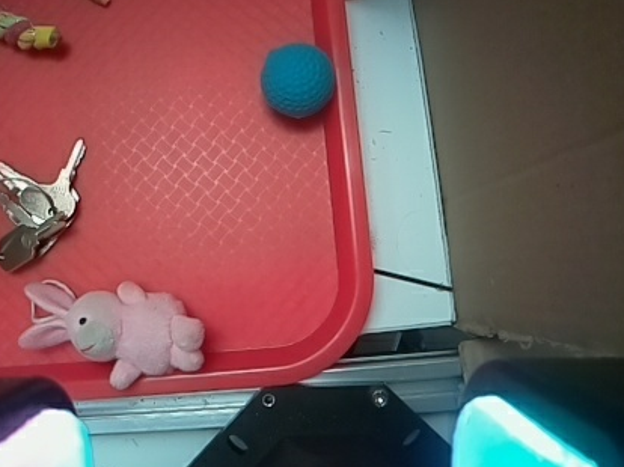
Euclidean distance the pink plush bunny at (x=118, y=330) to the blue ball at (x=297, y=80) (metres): 0.165
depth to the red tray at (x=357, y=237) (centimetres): 27.9
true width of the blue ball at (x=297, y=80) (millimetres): 41
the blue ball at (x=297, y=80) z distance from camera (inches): 10.6
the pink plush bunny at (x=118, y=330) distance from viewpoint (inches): 10.4
